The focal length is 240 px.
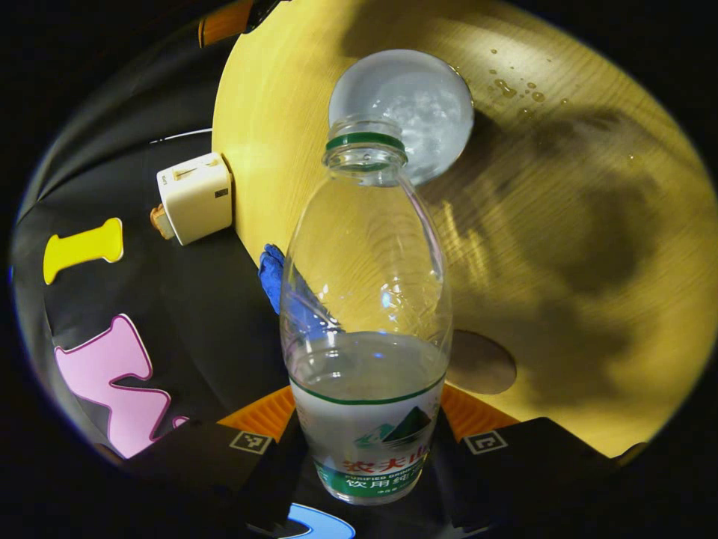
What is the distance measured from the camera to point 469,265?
0.15 metres

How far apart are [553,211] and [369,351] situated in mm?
121

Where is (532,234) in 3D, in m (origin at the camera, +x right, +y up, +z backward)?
(0.099, 0.023, -0.109)

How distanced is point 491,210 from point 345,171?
0.09 m

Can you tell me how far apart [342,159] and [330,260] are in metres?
0.05

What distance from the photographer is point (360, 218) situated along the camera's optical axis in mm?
76

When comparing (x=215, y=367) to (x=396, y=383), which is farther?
(x=215, y=367)

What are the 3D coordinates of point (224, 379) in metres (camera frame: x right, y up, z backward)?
(-0.251, -0.227, -0.348)

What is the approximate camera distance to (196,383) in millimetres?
313

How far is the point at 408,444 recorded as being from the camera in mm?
65

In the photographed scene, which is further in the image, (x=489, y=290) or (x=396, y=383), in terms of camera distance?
(x=489, y=290)

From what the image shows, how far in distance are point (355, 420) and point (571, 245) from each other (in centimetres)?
14.0

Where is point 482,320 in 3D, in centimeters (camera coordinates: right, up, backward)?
(9.6, -4.5, -16.6)

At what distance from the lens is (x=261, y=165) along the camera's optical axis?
12.35 inches

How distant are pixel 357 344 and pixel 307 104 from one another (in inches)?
9.62

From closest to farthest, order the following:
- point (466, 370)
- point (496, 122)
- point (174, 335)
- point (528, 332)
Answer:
point (496, 122) → point (528, 332) → point (466, 370) → point (174, 335)

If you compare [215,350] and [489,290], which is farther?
[215,350]

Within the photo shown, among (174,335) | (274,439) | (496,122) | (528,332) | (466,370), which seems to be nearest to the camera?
(274,439)

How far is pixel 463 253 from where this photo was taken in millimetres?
153

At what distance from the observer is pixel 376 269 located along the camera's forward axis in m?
0.07

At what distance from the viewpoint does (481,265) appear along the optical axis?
0.15 m

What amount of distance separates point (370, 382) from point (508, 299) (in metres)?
0.12

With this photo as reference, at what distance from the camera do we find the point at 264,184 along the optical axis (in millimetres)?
334
